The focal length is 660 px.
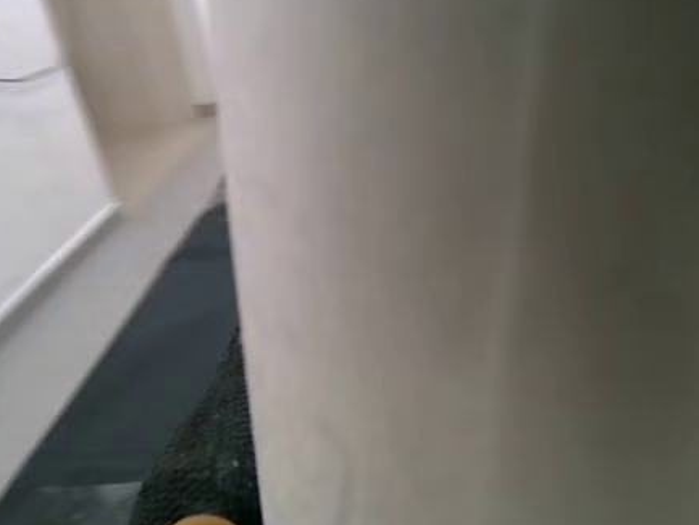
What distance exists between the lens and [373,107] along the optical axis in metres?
0.047

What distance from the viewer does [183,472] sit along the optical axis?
2.76 inches

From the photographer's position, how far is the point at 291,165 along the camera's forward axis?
5.3 cm

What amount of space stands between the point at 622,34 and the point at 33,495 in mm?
330

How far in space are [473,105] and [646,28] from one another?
0.039 feet

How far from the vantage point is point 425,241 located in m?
0.049

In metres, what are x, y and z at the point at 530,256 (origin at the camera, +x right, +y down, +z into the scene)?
(0.013, -0.001, 0.047)

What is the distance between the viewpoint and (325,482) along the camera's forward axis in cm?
6.3

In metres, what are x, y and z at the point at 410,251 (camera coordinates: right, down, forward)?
(0.005, -0.001, 0.050)

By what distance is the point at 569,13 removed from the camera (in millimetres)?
41

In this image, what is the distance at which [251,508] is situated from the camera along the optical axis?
71mm

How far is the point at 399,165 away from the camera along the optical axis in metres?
0.048

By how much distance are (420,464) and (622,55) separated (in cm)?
3.8

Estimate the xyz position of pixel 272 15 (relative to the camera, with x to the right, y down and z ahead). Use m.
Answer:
(-0.006, -0.019, 0.049)

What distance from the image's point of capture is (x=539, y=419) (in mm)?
53

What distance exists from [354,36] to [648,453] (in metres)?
0.041
